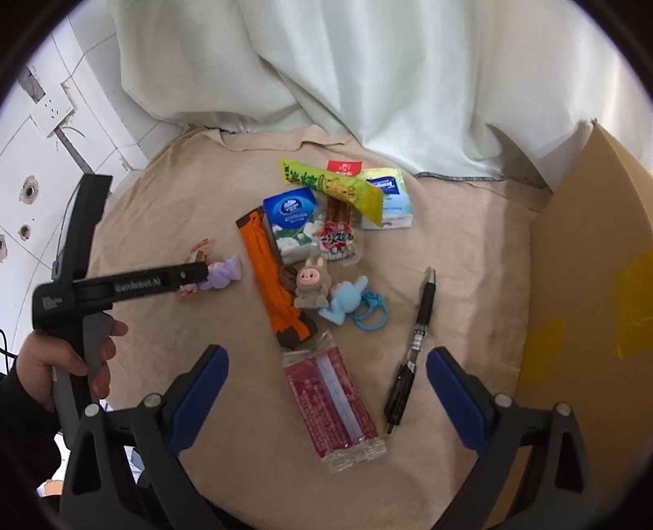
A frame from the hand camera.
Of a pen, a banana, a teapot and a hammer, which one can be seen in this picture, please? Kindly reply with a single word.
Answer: Pen
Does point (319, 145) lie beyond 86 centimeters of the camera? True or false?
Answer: False.
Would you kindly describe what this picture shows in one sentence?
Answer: Small packets, toy figures, a pen and an orange and black item lie on a beige cloth between two blue-padded gripper jaws, with a hand holding a black device on the left and a cardboard box on the right.
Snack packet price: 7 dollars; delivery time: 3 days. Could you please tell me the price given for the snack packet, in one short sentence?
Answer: The snack packet costs 7 dollars.
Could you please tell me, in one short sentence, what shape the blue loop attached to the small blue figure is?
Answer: It is roughly ring-shaped.
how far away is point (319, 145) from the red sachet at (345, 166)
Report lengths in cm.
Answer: 7.7 centimeters.
